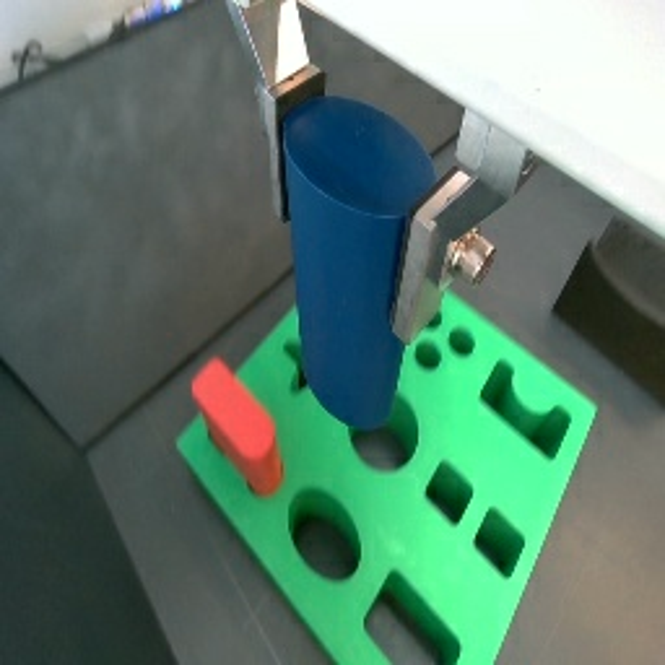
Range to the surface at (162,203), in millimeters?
In this image, the depth of the surface at (162,203) is roughly 370 mm.

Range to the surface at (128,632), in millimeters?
In this image, the depth of the surface at (128,632) is roughly 261 mm.

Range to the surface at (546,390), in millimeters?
In this image, the depth of the surface at (546,390) is roughly 320 mm.

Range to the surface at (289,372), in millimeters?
In this image, the depth of the surface at (289,372) is roughly 331 mm.

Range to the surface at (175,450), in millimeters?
In this image, the depth of the surface at (175,450) is roughly 354 mm.

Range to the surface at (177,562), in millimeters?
In this image, the depth of the surface at (177,562) is roughly 312 mm.

